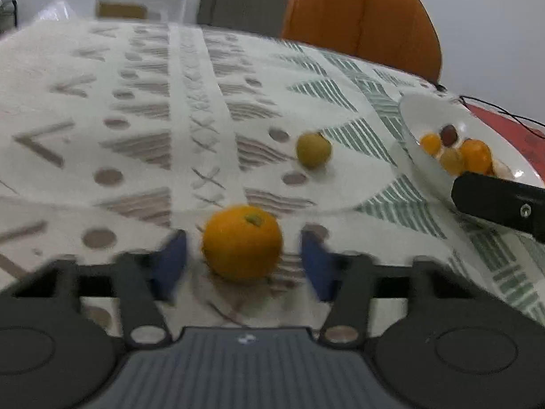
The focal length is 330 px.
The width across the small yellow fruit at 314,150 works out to 2.6 centimeters.
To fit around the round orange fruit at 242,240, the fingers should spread 3.4 centimeters.
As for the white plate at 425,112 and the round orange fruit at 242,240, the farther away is the white plate.
